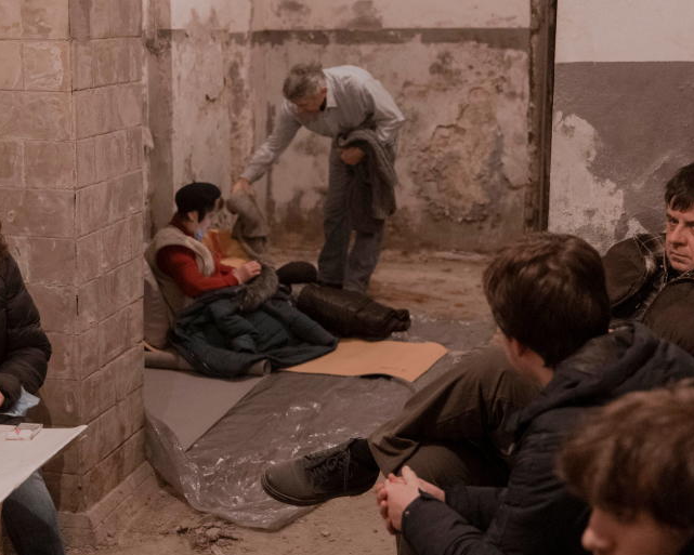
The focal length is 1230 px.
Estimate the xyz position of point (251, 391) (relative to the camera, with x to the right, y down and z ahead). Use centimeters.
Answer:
(-44, 53, 570)

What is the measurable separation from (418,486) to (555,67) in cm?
168

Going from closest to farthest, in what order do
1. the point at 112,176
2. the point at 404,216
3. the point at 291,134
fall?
the point at 112,176 < the point at 291,134 < the point at 404,216

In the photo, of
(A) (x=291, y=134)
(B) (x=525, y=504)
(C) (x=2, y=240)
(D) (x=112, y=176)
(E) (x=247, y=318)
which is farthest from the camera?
(A) (x=291, y=134)

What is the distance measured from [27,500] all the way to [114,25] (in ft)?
5.79

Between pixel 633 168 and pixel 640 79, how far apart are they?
0.28 metres

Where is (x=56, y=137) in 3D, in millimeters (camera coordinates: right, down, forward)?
(-977, -470, 4095)

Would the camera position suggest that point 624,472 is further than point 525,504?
No

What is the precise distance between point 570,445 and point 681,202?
1.89 m

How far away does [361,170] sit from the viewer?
292 inches

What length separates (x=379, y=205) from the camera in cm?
737

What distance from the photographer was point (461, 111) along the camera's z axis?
8760 millimetres

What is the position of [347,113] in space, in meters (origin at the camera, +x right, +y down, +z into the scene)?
(0.00, -0.97, 7.22)

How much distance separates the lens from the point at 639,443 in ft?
5.48

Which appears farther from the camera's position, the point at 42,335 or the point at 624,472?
the point at 42,335

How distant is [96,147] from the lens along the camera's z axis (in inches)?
168

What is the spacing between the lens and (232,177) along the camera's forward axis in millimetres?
8945

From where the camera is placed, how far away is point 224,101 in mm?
7840

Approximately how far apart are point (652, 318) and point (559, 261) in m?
1.17

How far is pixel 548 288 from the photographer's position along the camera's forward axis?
2.40 meters

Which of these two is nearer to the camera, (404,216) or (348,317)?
(348,317)

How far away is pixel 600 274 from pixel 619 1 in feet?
5.52

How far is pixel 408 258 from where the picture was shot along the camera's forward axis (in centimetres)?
904
